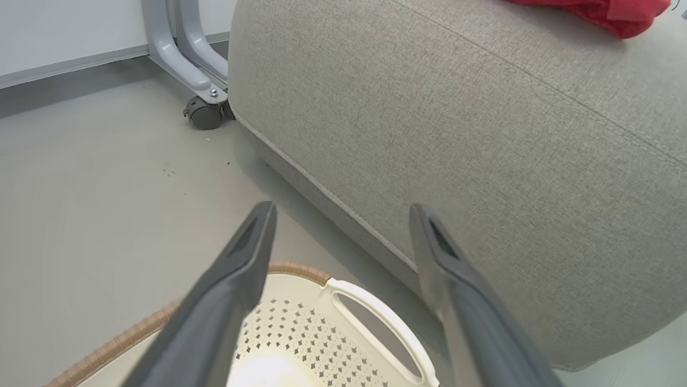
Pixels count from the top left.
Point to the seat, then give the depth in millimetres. (509, 137), 253 mm
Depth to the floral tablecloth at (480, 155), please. No floral tablecloth in view, so I can't say.
